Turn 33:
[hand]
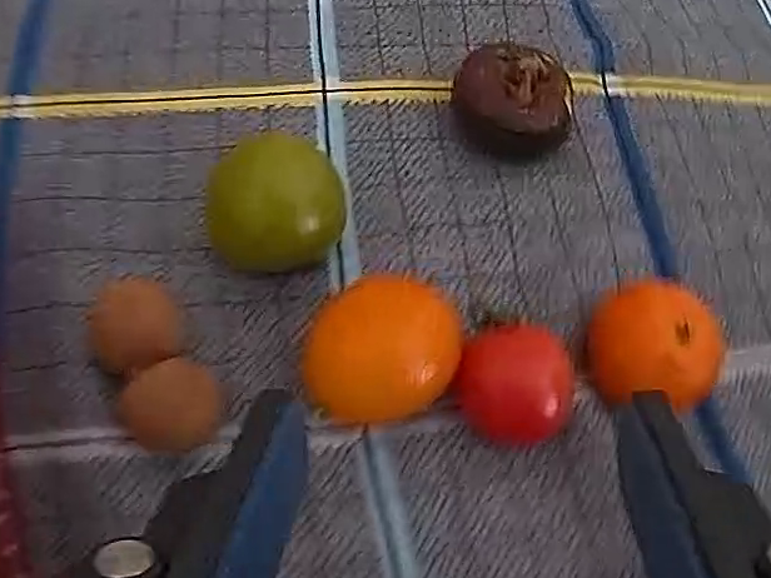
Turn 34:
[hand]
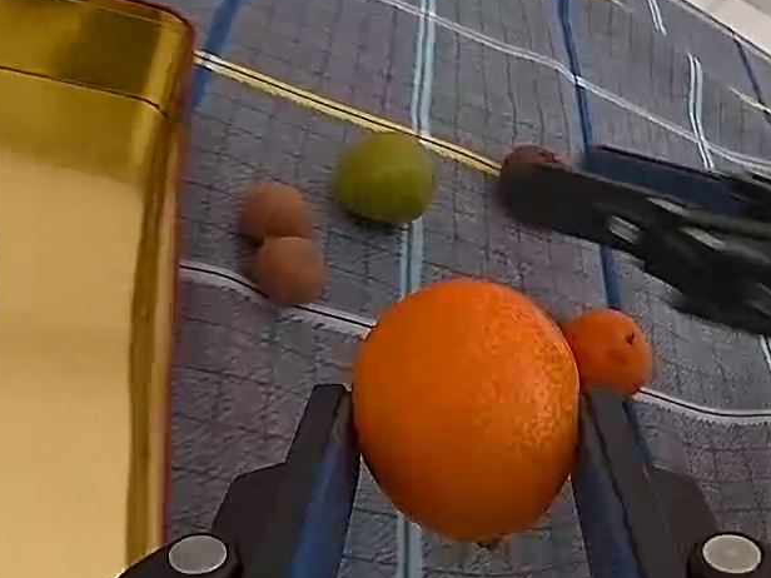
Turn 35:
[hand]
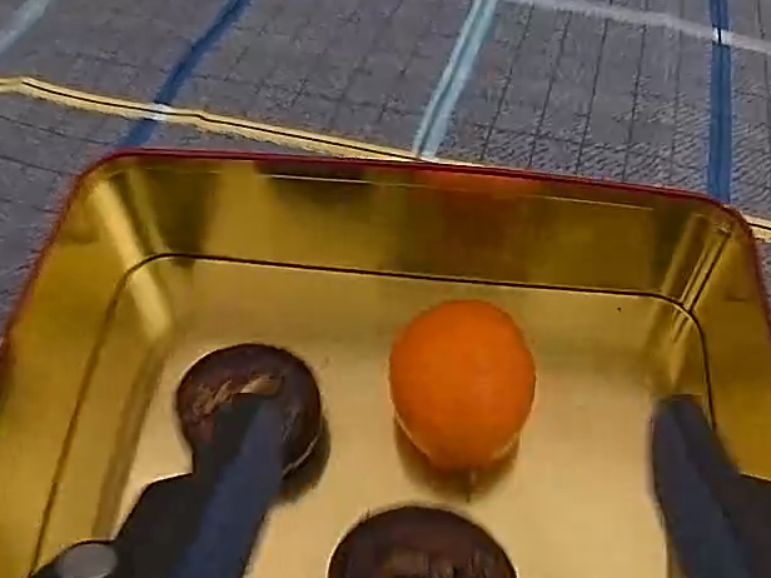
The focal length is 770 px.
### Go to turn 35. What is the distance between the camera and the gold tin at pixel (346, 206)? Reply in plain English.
Depth: 204 mm.

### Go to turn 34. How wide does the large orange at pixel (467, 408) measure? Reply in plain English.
Best guess: 32 mm.

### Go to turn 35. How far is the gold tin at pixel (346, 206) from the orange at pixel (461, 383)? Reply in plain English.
Looks like 59 mm.

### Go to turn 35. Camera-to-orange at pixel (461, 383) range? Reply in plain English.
That's 173 mm.

